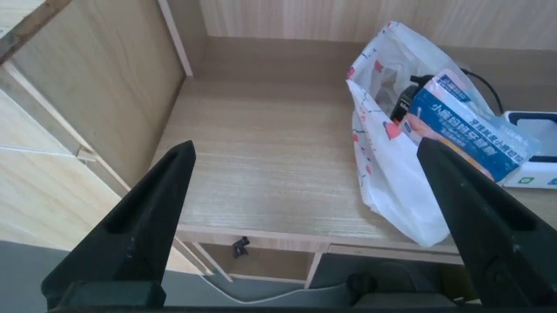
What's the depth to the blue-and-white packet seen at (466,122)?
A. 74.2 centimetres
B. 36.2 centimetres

B

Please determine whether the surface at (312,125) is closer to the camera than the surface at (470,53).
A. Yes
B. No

A

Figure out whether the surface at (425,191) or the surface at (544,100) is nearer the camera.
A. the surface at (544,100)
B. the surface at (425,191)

B

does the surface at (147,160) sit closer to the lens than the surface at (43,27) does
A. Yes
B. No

B

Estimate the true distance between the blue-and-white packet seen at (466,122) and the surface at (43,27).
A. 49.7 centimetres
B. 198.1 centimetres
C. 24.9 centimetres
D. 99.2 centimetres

A

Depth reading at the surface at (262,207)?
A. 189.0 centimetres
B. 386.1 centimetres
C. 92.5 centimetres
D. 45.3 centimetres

D

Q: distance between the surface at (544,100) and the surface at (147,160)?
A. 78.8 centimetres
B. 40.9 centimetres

A

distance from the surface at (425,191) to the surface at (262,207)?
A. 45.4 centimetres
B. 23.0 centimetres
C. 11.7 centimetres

B

